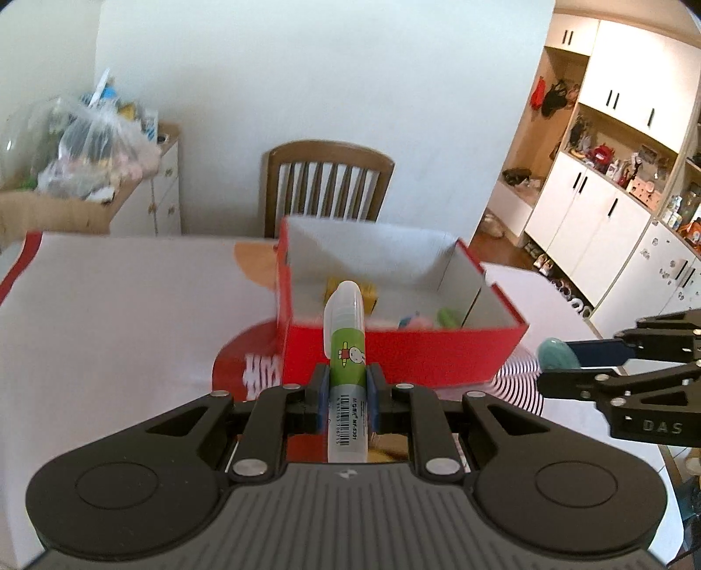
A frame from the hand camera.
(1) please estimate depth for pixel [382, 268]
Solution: The depth is 19.9in.
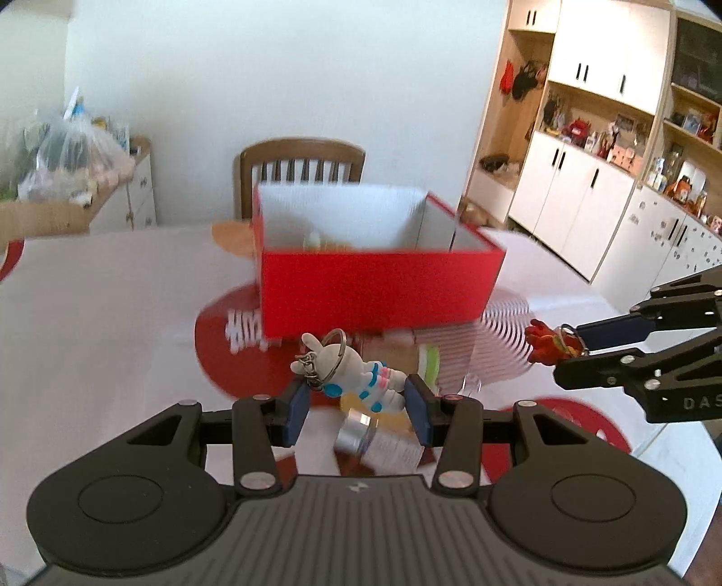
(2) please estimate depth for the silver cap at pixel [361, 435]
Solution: The depth is 9.7in.
